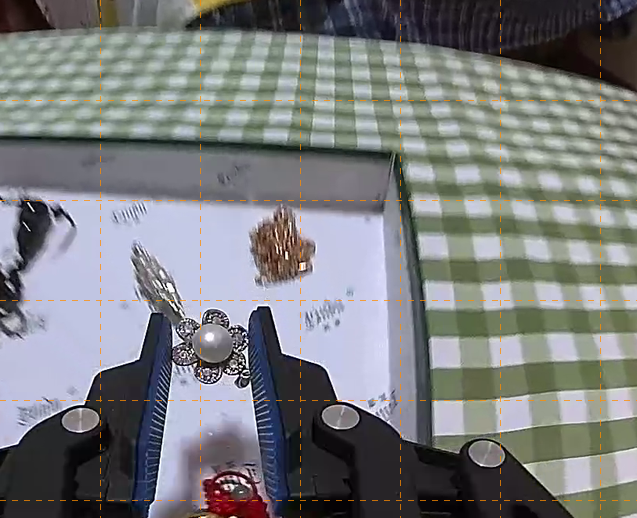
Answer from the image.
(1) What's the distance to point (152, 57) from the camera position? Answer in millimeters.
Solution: 379
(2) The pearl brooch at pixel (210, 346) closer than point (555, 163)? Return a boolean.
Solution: true
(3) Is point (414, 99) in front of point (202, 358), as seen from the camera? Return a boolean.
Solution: false
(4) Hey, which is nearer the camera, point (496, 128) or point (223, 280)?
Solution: point (223, 280)
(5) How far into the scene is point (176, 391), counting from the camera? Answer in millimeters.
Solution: 171
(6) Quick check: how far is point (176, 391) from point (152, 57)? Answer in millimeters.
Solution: 322
